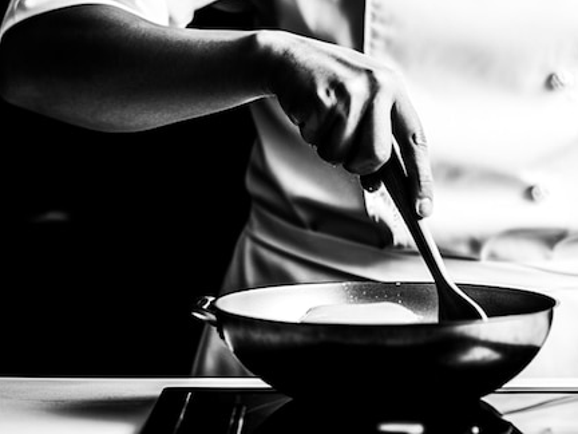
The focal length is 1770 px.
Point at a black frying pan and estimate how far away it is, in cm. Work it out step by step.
Location: (380, 344)
Opposite edges: (193, 312), (541, 344)
Size in pixels = √((541 − 193)² + (344 − 312)²) = 349 px
Physical size ≈ 28.5 cm
Distance from the camera = focal length × physical size ÷ size in pixels = 1770 × 28.5 ÷ 349 = 144.5 cm
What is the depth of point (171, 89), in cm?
186.2
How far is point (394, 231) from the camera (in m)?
2.09
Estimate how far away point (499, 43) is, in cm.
211.5
